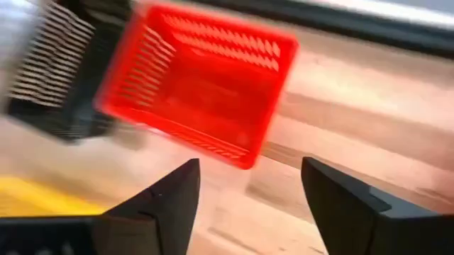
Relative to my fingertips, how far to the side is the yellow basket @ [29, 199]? 24.3 cm to the left
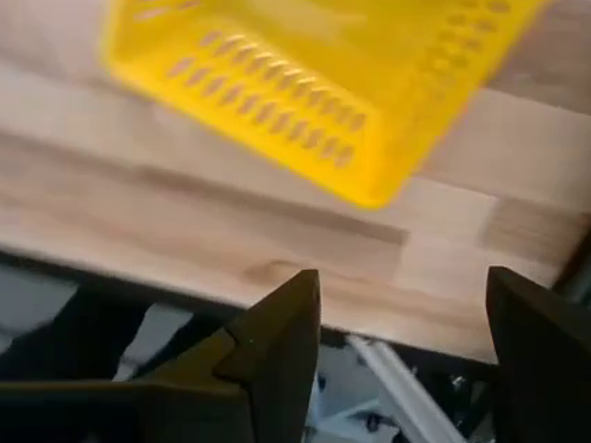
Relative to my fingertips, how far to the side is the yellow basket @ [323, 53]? 2.8 cm to the left
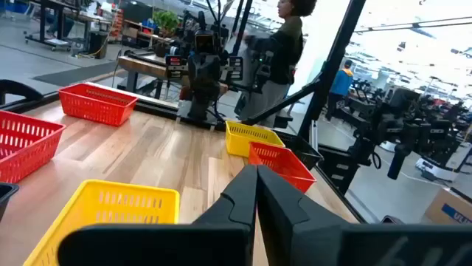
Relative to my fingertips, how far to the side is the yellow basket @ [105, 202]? 18.0 cm to the left
